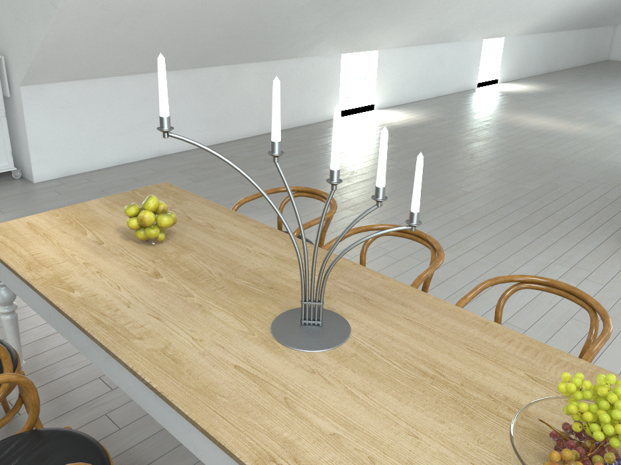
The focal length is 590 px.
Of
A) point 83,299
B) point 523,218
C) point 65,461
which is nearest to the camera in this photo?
point 65,461

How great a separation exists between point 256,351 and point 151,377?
1.06ft

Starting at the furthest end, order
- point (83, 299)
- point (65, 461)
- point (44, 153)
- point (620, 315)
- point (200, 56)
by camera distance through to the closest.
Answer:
point (200, 56) > point (44, 153) > point (620, 315) > point (83, 299) > point (65, 461)

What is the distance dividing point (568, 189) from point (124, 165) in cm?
450

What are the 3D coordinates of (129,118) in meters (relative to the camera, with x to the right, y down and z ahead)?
(-1.87, -1.18, 6.03)

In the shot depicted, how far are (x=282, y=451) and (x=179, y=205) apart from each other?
5.63 ft

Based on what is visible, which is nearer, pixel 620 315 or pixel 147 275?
pixel 147 275

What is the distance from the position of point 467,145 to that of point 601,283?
139 inches

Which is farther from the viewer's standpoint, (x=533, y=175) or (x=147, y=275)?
(x=533, y=175)

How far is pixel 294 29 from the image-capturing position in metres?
6.55

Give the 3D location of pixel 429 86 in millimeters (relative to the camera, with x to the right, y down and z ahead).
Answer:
(2042, -2502, 9974)

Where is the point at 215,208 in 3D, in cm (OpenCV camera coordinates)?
(-47, -12, 291)

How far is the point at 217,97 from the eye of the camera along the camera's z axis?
22.2 feet

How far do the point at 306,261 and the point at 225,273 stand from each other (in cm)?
54

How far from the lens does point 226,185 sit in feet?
18.4

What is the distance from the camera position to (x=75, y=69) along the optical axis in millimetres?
5280

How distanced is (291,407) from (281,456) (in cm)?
18

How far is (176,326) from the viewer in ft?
6.36

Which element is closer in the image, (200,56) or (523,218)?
(523,218)

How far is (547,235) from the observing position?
4.75 m

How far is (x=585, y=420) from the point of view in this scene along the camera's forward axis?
1320mm

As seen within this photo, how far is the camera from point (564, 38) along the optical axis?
13531 mm

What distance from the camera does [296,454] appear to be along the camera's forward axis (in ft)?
4.75
